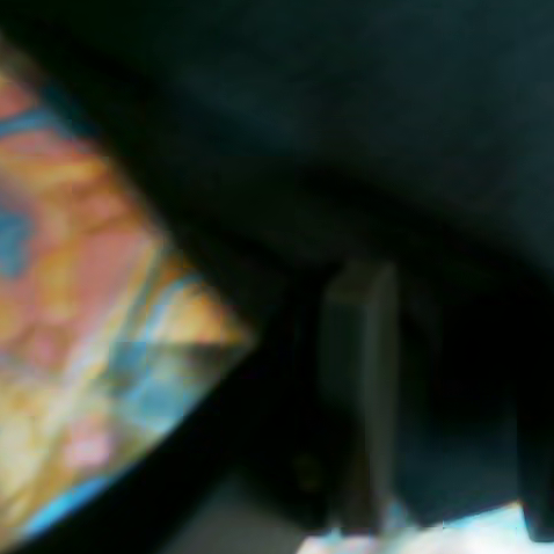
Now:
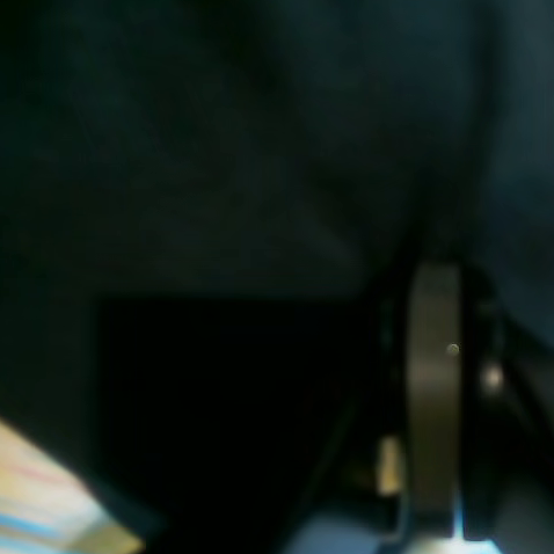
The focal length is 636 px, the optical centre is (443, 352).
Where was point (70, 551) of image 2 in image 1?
hidden
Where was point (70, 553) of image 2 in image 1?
hidden
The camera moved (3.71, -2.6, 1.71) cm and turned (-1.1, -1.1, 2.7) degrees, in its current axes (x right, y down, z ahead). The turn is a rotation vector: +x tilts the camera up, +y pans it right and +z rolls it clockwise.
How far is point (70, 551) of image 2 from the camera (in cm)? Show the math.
Match in image 1: hidden, so can't triangulate
Depth by eye ~ 14.1 cm
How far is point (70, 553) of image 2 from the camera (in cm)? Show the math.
Match in image 1: hidden, so can't triangulate
Depth by eye ~ 14.1 cm
